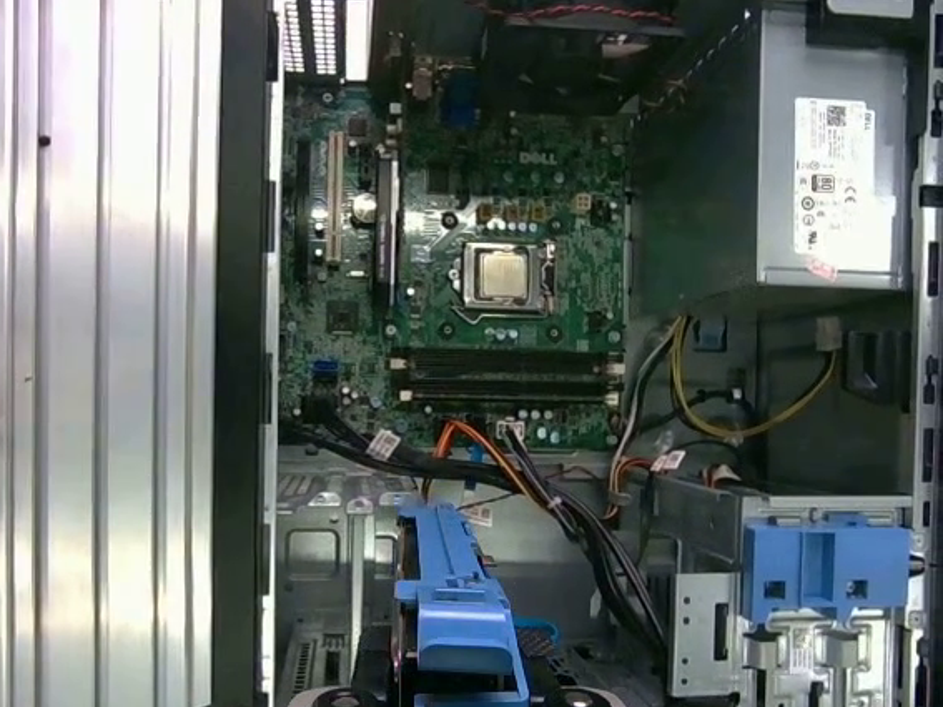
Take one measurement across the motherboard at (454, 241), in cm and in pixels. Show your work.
Physical span ≈ 20.9 cm
Opposite edges: (448, 414), (459, 106)
Span in the image = sqrt((459 - 448)^2 + (414 - 106)^2) = 308 px
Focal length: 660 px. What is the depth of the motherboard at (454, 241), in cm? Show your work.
Depth = focal length * physical span / span in the image = 660 * 20.9 / 308 = 44.8 cm
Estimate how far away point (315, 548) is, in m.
0.460
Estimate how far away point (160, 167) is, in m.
0.454
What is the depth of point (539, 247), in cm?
45.6
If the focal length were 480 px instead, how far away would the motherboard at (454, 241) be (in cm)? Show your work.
Depth = focal length * physical span / span in the image = 480 * 20.9 / 308 = 32.6 cm
